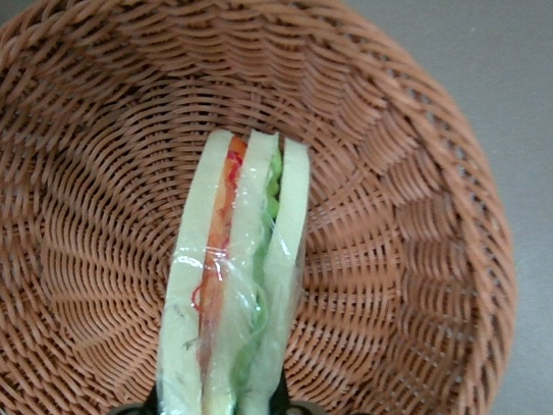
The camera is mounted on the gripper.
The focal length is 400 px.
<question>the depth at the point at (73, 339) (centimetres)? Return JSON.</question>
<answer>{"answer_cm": 24.8}</answer>
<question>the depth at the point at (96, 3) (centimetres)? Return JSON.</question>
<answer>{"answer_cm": 16.3}</answer>
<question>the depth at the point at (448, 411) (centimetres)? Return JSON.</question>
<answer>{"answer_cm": 17.3}</answer>
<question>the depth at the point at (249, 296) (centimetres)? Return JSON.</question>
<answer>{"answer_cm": 14.3}</answer>
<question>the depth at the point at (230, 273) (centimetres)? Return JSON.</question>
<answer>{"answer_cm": 14.4}</answer>
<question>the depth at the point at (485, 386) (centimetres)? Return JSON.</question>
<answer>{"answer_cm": 16.7}</answer>
